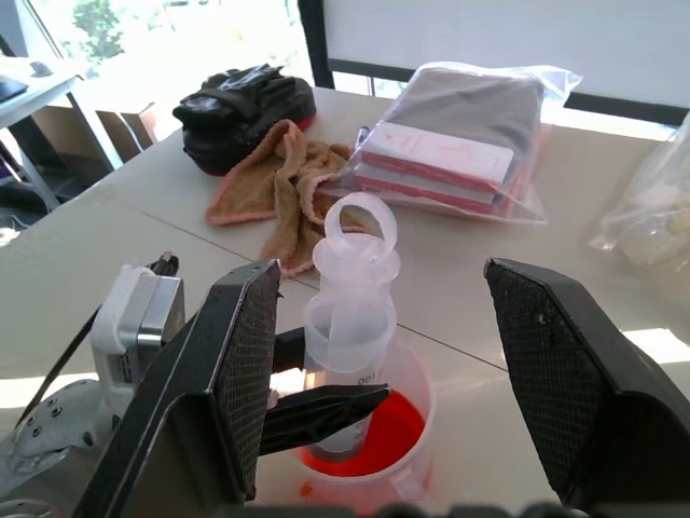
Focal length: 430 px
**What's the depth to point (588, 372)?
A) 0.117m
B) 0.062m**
B) 0.062m

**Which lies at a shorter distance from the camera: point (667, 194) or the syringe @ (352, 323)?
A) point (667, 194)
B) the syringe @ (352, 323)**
B) the syringe @ (352, 323)

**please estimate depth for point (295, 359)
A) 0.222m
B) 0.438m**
A) 0.222m

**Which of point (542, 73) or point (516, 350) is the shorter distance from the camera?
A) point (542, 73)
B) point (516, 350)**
B) point (516, 350)

